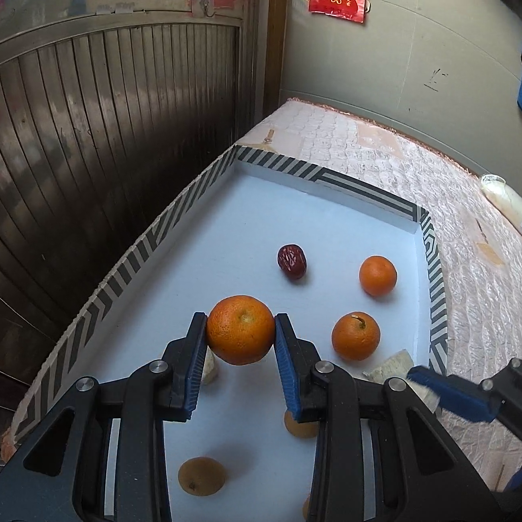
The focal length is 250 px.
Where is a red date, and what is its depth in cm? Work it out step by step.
Pixel: (292, 262)
Endpoints: (284, 245), (301, 278)
Size in pixels = √((301 − 284)² + (278 − 245)²) = 37 px
Actual size ≈ 2.8 cm
Depth = focal length × actual size ÷ size in pixels = 250 × 2.8 ÷ 37 = 18.9 cm
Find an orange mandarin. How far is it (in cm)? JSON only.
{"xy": [241, 329], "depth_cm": 10.3}
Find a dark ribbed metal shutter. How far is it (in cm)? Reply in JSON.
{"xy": [82, 141], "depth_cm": 21.0}
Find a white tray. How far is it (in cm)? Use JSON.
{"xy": [323, 181], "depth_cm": 23.7}
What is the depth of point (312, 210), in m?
0.236
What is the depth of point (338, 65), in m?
0.510
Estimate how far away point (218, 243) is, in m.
0.205
